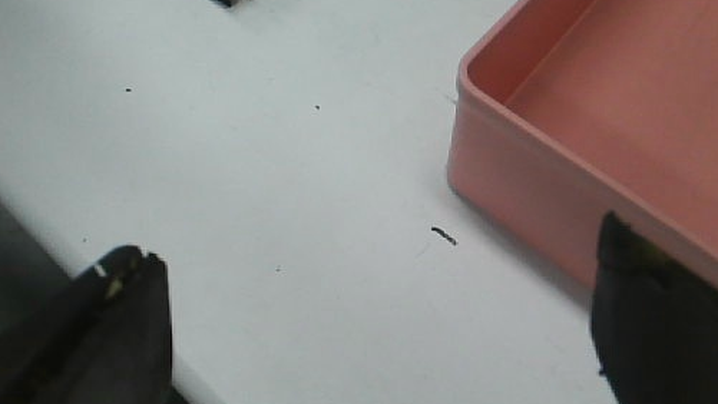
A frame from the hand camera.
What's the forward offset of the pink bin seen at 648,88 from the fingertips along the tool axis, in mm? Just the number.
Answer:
300
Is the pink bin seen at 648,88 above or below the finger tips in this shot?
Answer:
above
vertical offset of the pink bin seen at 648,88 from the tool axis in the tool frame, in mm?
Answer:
down by 71
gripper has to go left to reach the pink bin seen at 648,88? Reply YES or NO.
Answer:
NO
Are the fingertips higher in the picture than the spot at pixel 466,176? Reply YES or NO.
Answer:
NO
